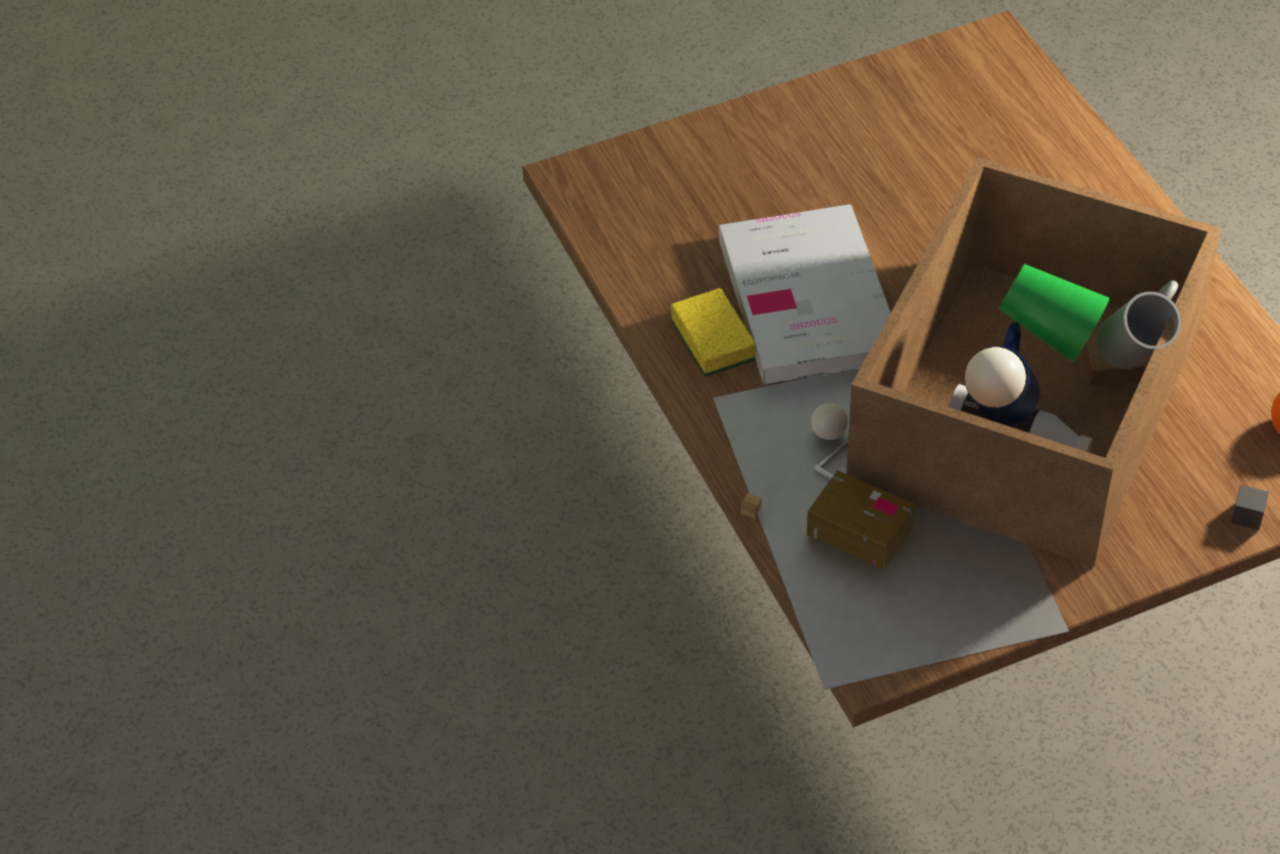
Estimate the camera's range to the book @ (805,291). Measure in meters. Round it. ~3.0 metres
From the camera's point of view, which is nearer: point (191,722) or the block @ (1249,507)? The block @ (1249,507)
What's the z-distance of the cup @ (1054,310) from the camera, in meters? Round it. ~2.7 metres
